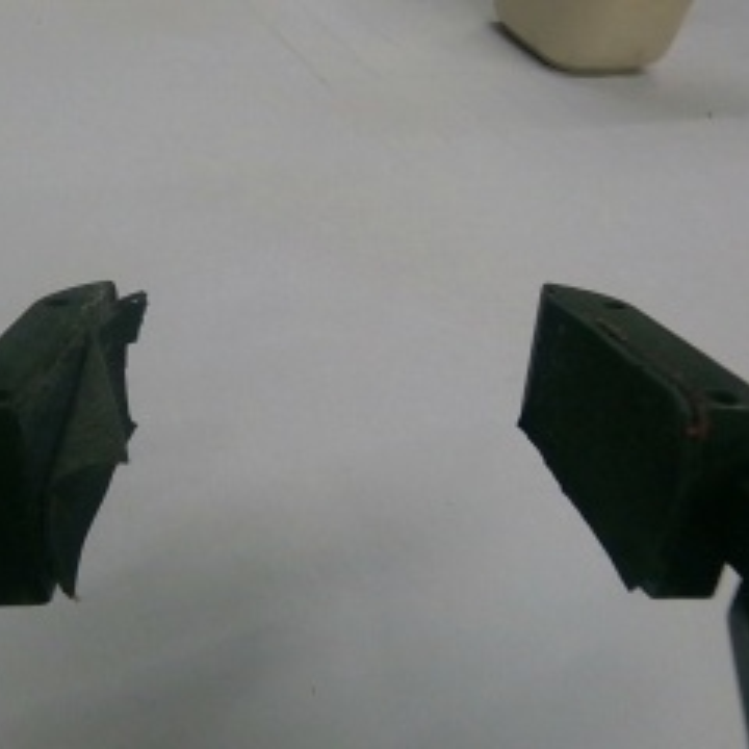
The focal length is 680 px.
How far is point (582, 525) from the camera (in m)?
0.165
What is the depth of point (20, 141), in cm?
23.8
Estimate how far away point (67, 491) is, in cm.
8.7
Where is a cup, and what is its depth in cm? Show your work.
Pixel: (591, 32)
Endpoints: (513, 37), (672, 37)
Apparent span = 672 - 513 = 159 px
Physical span ≈ 8.3 cm
Depth = focal length * physical span / apparent span = 680 * 8.3 / 159 = 35.5 cm
